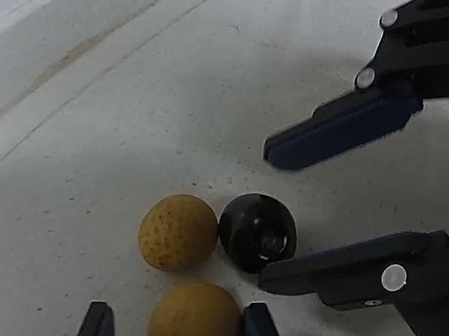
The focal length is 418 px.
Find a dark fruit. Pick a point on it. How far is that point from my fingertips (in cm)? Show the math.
Where the fingertips would meet: pixel (176, 316), depth ≈ 13.1 cm
Dark fruit: pixel (257, 233), depth ≈ 13.4 cm
Ahead = object depth − fingertip depth = 13.4 − 13.1 = 0.3 cm
Right of the fingertips ≈ 2.7 cm
Down from the fingertips ≈ -2.7 cm
Straight-line distance = √(ahead² + right² + down²) = √(0.3² + 2.7² + (-2.7)²) = 3.8 cm
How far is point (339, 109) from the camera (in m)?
0.13
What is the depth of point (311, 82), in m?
0.21
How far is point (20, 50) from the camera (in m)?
0.20
